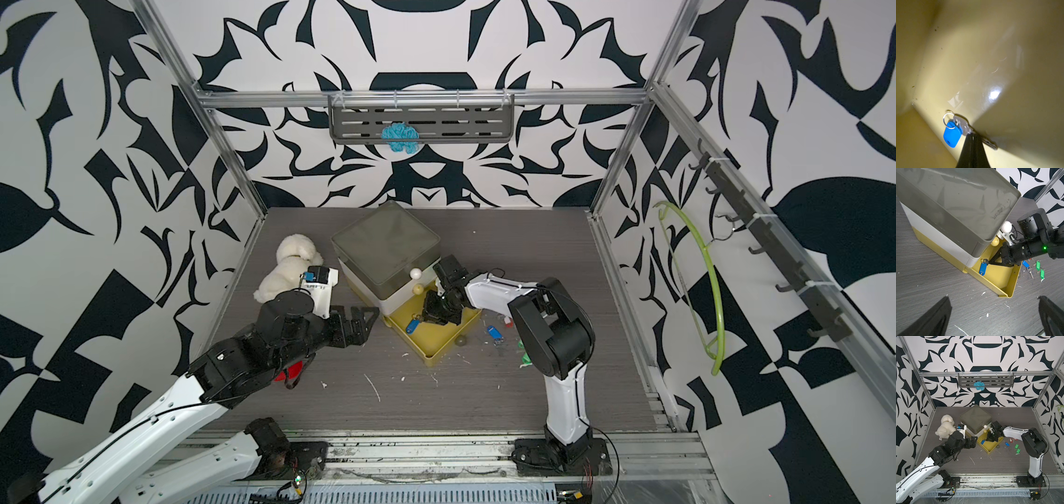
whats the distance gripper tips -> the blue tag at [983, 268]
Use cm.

25.7

